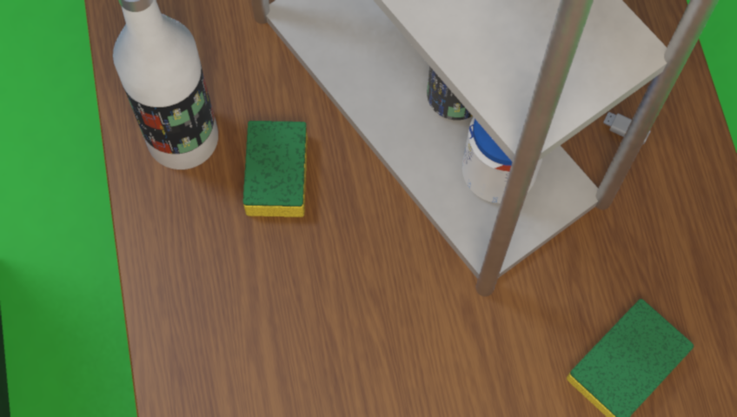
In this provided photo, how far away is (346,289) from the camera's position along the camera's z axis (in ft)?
4.042

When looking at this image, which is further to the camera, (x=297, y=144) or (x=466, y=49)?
(x=297, y=144)

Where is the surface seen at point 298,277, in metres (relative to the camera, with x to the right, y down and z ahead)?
(-0.071, 0.070, 1.236)

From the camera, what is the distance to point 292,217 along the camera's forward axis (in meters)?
1.260

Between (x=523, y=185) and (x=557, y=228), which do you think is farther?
(x=557, y=228)

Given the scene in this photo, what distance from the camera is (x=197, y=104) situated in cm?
117.3

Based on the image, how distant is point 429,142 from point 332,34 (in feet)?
0.536

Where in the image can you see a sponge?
(275, 168)

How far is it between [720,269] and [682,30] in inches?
15.51

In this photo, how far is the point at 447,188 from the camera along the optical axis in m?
1.256

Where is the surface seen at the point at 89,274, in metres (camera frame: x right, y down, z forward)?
(-0.482, 0.113, 2.112)

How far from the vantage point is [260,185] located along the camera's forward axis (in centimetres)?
123.4

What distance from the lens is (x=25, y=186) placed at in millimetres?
2170

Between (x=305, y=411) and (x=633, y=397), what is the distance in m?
0.315

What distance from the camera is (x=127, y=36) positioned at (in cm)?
107.3

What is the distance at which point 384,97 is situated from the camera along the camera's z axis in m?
1.293

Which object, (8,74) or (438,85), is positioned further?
(8,74)

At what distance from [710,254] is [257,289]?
463 mm
